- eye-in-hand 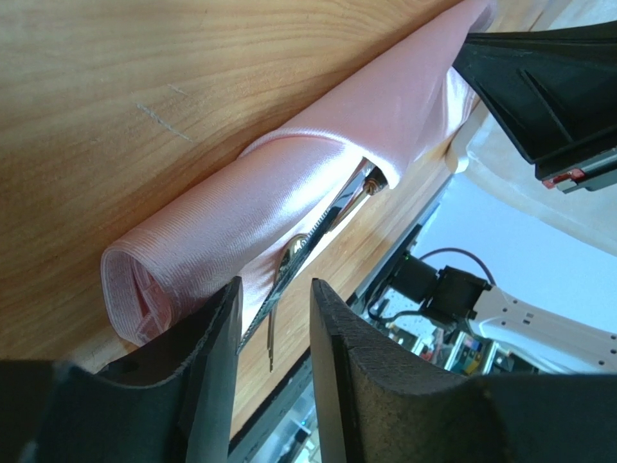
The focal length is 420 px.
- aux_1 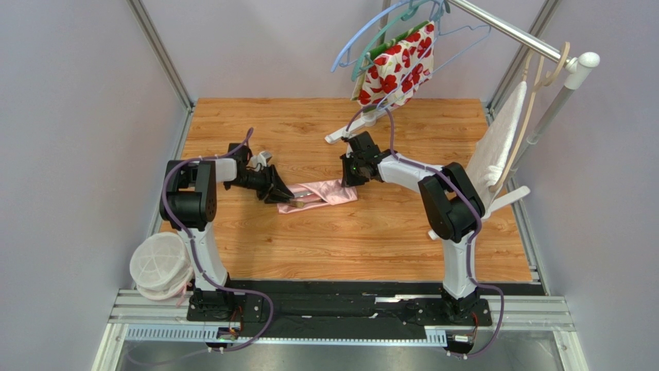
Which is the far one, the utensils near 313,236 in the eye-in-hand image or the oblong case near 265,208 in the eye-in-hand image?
The utensils

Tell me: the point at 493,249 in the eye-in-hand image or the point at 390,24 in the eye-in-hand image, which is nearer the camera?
The point at 390,24 in the eye-in-hand image

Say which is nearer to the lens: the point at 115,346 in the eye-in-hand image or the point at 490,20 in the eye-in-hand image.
The point at 115,346 in the eye-in-hand image

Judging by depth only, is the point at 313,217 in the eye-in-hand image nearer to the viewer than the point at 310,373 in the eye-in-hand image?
Yes

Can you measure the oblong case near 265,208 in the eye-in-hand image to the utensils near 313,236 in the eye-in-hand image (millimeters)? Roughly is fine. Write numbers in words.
Fifty-five millimetres

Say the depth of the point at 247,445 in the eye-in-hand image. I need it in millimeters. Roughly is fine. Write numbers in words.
Four hundred seven millimetres

